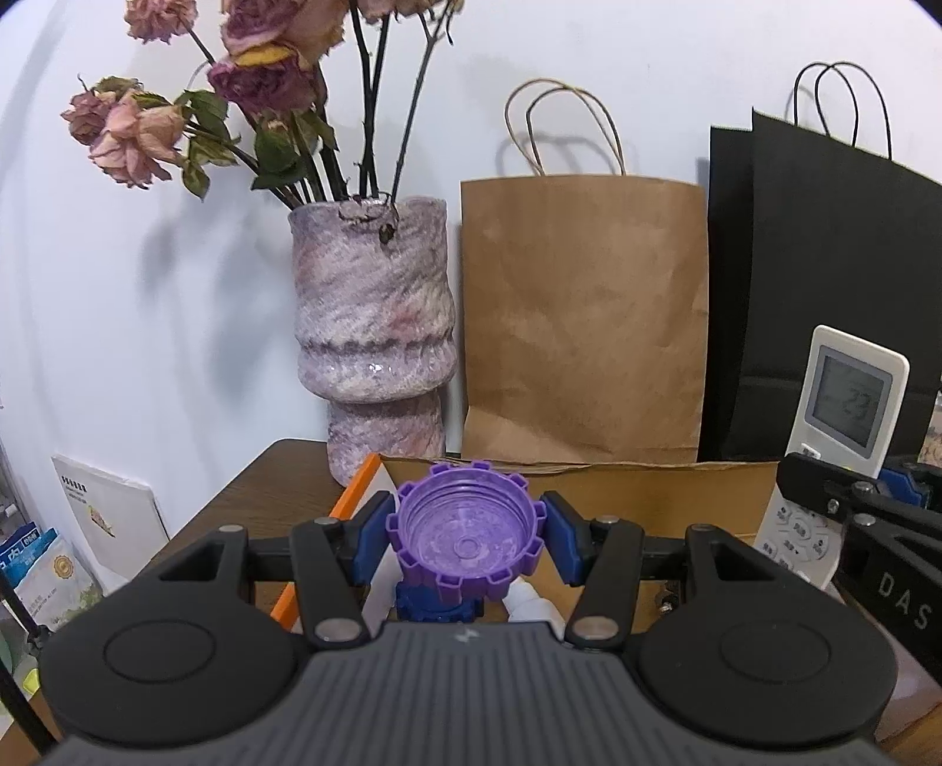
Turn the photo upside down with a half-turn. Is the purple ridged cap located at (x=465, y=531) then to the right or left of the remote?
right
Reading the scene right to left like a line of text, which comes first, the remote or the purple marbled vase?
the remote
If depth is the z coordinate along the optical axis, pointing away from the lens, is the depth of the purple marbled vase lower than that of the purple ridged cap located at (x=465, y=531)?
no
